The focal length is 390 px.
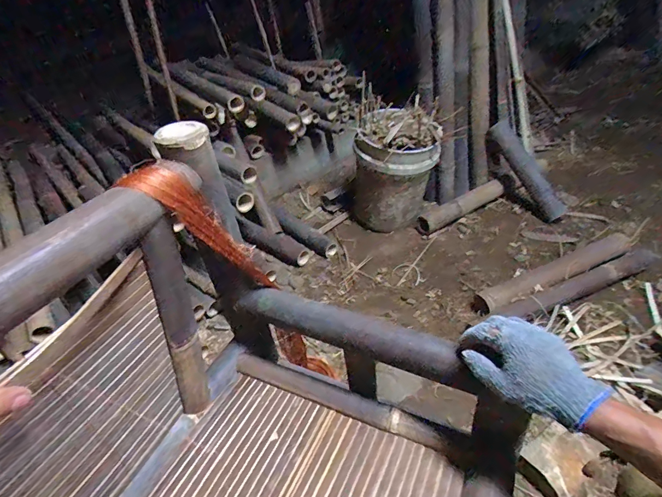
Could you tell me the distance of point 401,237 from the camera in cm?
145.1

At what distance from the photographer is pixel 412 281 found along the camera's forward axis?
1.281 metres

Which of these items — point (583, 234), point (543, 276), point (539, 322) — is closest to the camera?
point (539, 322)

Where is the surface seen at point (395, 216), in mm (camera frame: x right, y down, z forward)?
(238, -118, 1433)

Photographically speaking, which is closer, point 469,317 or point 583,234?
point 469,317

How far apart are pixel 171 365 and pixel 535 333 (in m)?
0.490

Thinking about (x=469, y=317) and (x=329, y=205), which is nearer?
(x=469, y=317)

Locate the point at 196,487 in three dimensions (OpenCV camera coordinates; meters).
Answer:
(-0.189, 0.334, 0.543)

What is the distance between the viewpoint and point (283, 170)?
5.450 feet

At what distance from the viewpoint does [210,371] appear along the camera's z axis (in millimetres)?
664

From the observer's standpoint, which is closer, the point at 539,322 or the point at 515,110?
the point at 539,322

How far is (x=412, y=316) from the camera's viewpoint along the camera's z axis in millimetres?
1187

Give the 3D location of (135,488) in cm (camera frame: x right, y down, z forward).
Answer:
(-27.1, 33.1, 53.5)

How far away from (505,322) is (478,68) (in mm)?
1181

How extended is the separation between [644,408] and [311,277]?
938 millimetres

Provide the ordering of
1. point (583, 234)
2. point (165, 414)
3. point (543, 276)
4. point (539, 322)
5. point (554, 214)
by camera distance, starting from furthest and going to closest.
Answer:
point (554, 214) > point (583, 234) > point (543, 276) > point (539, 322) > point (165, 414)

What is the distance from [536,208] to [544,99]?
30.74 inches

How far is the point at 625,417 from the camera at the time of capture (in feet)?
1.239

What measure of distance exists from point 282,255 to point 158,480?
885 mm

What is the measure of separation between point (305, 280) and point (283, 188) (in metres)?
0.498

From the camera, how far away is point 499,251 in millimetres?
1354

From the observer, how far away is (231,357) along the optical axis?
68.8 cm

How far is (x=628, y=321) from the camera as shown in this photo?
3.546ft
